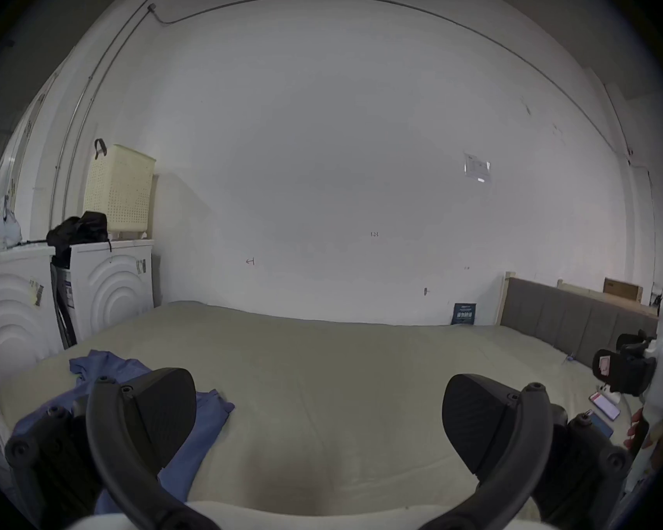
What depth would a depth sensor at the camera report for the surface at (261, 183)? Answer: 42.5 in
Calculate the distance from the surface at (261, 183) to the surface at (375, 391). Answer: 42.1 in
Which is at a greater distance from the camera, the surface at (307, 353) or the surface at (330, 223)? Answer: The surface at (330, 223)
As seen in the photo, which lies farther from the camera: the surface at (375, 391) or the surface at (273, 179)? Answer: The surface at (273, 179)
